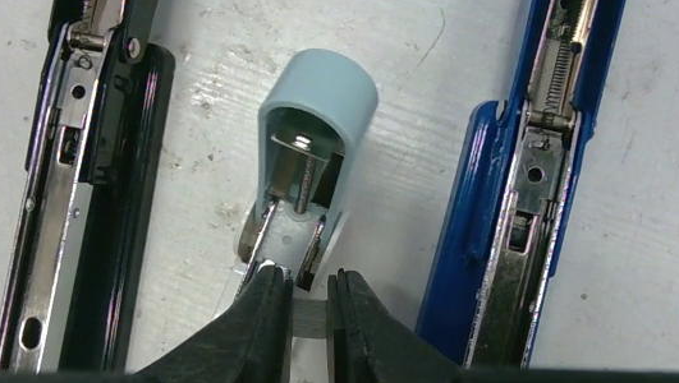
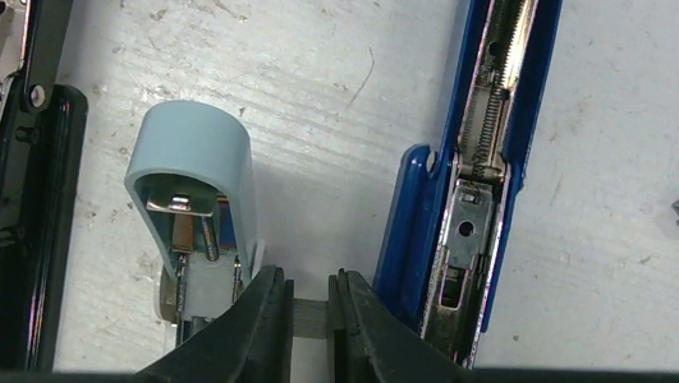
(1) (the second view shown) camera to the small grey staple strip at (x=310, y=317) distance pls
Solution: 14.4 centimetres
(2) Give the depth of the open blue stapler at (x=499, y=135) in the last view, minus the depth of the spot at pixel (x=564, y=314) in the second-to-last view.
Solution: -2.5 centimetres
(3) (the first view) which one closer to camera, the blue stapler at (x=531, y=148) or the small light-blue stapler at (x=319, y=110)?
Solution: the small light-blue stapler
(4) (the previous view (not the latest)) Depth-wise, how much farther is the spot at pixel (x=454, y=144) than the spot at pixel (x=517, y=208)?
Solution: 2.8 centimetres
